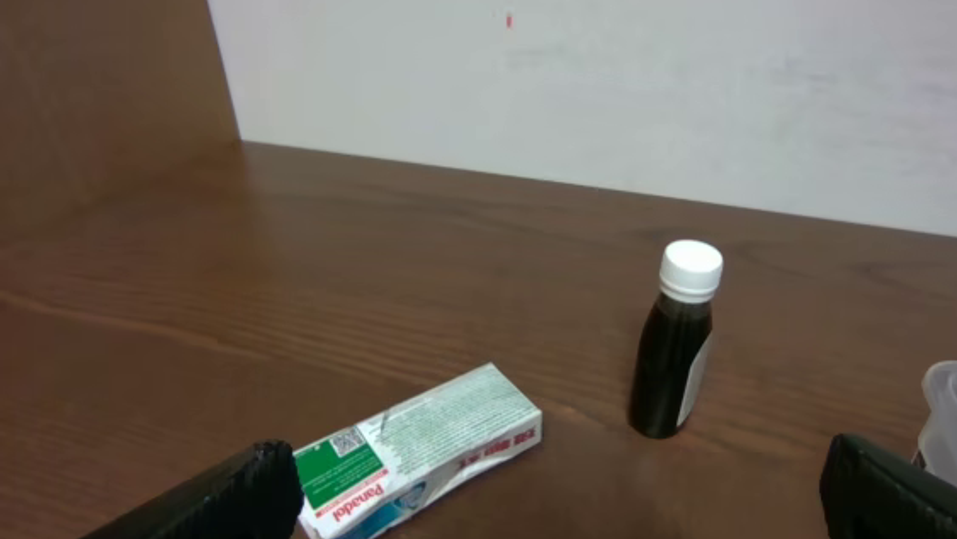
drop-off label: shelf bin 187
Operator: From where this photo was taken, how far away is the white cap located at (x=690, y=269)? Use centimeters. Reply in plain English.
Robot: Close to 27 cm.
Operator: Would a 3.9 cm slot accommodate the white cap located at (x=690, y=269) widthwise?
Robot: yes
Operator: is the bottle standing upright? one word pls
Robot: Yes
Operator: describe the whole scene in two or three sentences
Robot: A Panadol box lies on a dark brown wood-grain surface, with a small white-capped bottle of dark liquid standing to its right. Two black gripper fingers reach in from the lower corners, and a translucent plastic item is cut off at the right edge. Behind the surface is a plain white wall with a small red mark, and there's a brown panel on the left.
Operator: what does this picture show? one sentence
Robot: A wrist-camera view of a brown wood-grain surface with a Panadol box, a small dark bottle and part of a translucent item at the right edge.
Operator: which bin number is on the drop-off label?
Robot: Bin 187
